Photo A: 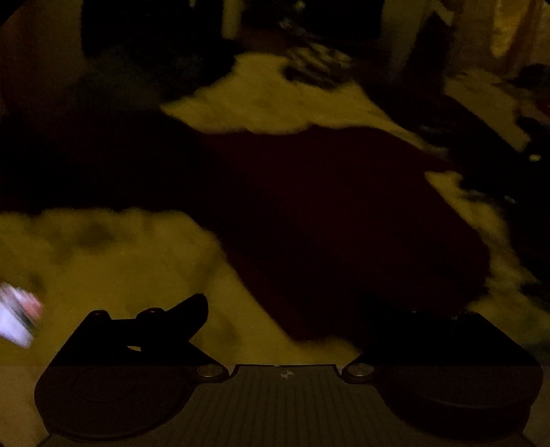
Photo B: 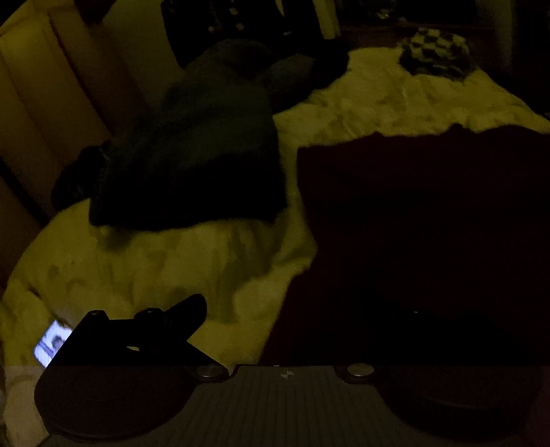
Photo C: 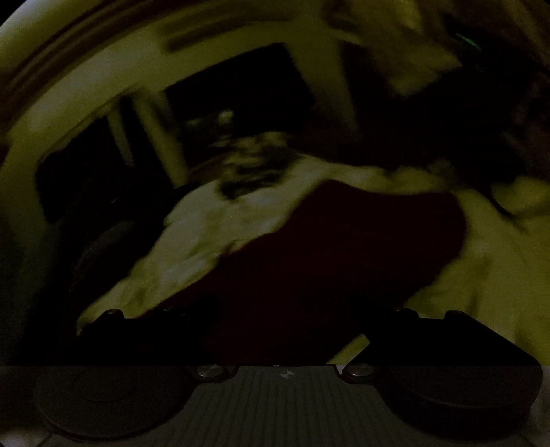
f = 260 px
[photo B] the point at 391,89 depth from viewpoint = 0.60 metres
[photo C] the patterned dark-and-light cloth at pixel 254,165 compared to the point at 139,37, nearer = the patterned dark-and-light cloth at pixel 254,165
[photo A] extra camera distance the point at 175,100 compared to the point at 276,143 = 0.12 metres
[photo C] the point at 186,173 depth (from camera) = 1.95 metres
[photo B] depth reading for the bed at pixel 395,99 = 0.57 metres
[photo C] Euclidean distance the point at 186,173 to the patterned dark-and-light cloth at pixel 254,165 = 1.41 metres
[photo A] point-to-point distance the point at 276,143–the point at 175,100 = 0.39 metres
